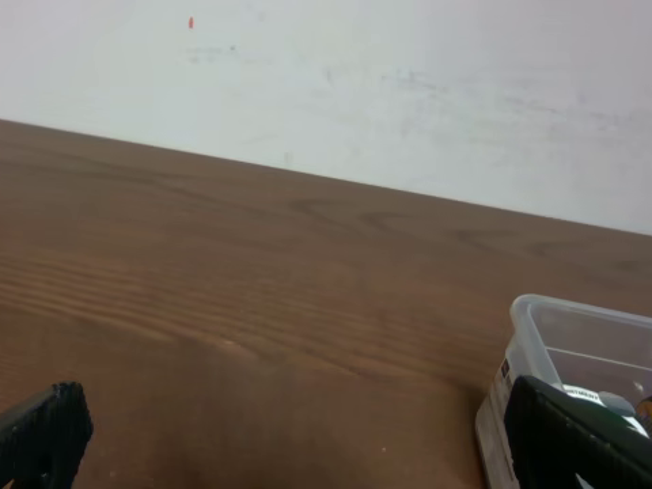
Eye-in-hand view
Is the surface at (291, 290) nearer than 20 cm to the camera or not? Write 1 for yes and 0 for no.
0
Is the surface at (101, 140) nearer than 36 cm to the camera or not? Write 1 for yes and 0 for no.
0
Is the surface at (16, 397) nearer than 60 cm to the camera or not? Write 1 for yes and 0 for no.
1
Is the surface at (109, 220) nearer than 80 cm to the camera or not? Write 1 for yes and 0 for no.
1
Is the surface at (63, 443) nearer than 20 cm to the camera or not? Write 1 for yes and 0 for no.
1
